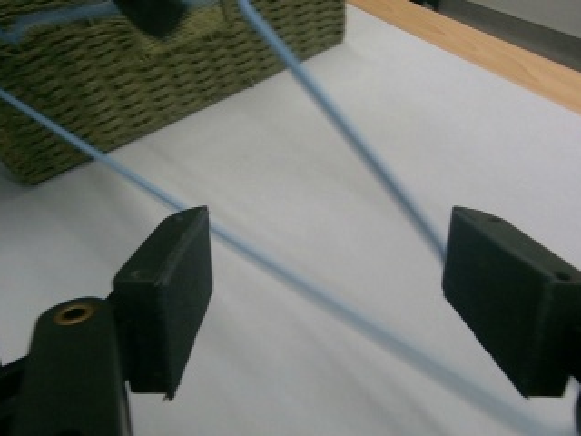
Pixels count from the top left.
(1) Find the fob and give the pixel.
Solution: I'd need a view that shows the fob, and this one doesn't.
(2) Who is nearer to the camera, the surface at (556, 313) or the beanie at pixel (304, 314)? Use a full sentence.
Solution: No beanie in view, so I can't say.
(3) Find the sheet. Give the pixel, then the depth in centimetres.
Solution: (472, 148), 34.6 centimeters
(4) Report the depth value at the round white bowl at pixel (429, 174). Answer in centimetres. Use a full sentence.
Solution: I can't spot any round white bowl.
